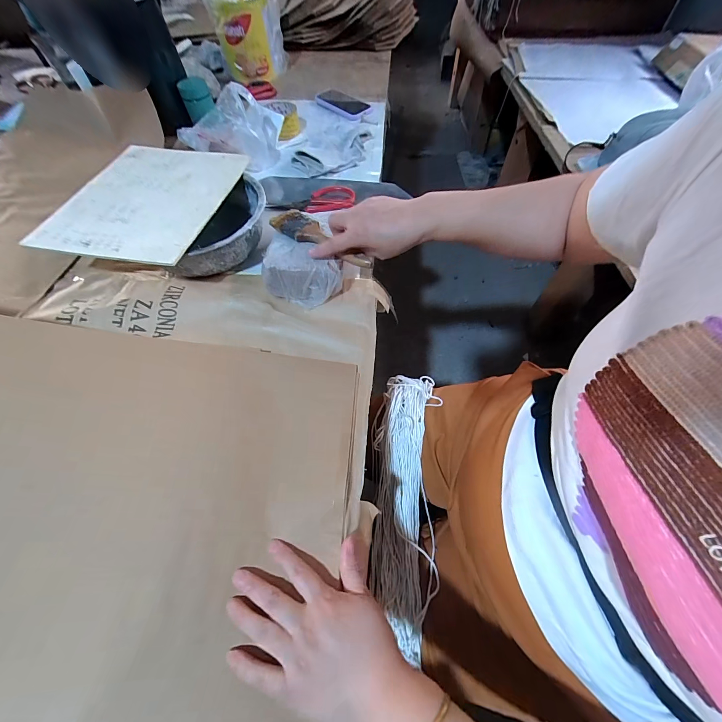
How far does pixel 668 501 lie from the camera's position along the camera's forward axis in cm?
15.7

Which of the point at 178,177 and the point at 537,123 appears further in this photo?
the point at 537,123

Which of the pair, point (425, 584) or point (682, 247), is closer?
point (682, 247)

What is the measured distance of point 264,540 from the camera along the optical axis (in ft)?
0.98

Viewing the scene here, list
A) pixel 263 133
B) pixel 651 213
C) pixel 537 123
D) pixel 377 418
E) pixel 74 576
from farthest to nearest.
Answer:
pixel 537 123
pixel 263 133
pixel 377 418
pixel 74 576
pixel 651 213

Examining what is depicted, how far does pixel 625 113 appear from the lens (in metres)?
1.12

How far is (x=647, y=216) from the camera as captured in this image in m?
0.23

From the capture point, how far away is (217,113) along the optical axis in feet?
1.97

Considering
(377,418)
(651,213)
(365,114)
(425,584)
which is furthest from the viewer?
(365,114)

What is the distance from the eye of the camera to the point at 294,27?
1.08 meters

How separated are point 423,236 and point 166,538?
0.42 m

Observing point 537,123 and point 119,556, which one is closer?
point 119,556

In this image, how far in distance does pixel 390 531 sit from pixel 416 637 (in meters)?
0.12

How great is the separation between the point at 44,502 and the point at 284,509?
20.3cm

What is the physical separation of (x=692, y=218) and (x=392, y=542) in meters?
0.46

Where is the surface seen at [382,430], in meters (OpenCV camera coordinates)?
(0.033, 0.110, 0.477)

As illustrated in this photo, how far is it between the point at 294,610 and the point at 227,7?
132.4cm

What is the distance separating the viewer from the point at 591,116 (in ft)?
3.64

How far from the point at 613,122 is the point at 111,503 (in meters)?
1.76

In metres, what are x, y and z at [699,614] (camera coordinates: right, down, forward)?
(0.155, 0.116, 0.139)

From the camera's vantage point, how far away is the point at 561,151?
38.77 inches

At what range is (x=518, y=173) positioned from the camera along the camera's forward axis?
4.481 ft

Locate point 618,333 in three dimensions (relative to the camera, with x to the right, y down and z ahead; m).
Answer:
(0.167, -0.018, 0.197)
